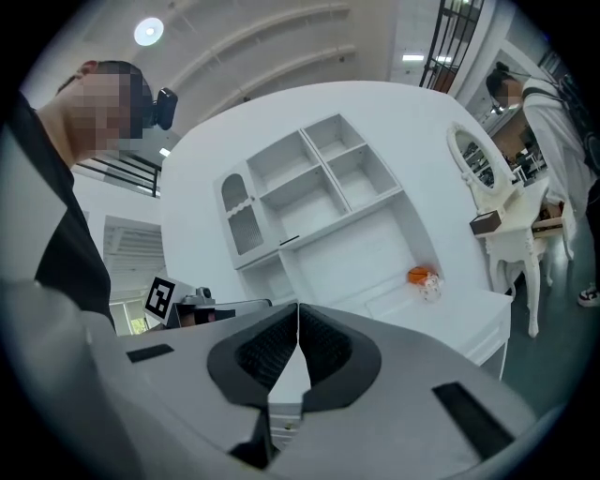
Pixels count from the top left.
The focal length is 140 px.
Looking at the surface at (199, 139) and the surface at (266, 119), the one further back is the surface at (199, 139).
Comparing how far the surface at (209, 276) and the surface at (327, 286) are from the camera, the nearer is the surface at (327, 286).
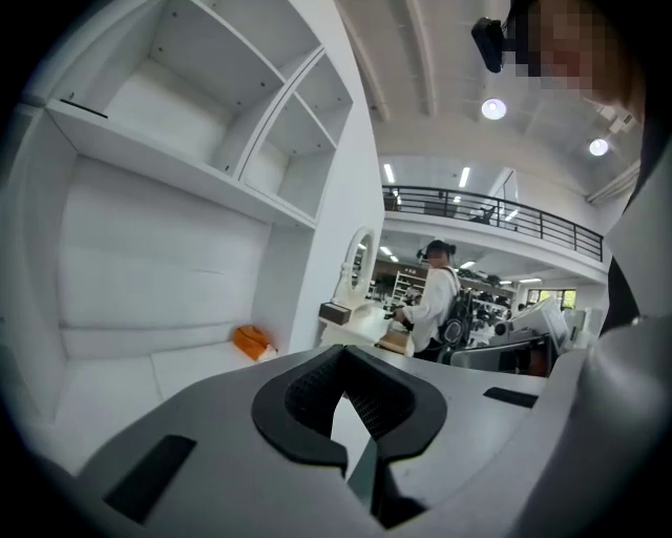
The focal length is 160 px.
Looking at the surface at (339, 225) and the surface at (422, 157), the one further back is the surface at (422, 157).
Comparing how far the surface at (371, 317) and the surface at (455, 358) are from the camera, the nearer is the surface at (455, 358).
